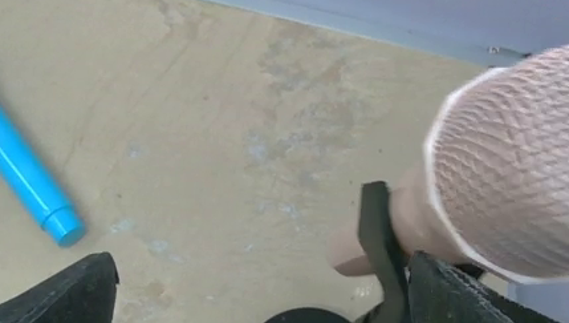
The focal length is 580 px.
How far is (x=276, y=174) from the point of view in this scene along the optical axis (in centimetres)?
51.0

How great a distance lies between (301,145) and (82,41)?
235 millimetres

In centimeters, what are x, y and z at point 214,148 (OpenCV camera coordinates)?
(-6.4, -1.1, 51.6)

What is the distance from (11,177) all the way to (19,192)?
14mm

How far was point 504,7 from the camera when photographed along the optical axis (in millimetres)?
550

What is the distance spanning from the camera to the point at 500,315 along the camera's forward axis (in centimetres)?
10.1

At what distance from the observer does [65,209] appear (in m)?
0.453

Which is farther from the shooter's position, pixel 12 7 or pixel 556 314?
pixel 12 7

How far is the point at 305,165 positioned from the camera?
20.34 inches

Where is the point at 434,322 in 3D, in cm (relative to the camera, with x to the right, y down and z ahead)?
(3.4, 3.7, 13.0)

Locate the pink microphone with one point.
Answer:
(561,161)

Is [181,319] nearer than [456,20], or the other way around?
[181,319]

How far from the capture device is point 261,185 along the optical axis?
1.653 feet

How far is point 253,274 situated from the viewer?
46.8cm

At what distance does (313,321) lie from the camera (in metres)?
0.442

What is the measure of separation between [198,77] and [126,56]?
0.237 feet

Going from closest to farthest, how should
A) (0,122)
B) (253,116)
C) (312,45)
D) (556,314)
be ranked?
(556,314), (0,122), (253,116), (312,45)

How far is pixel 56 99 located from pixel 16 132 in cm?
5.9
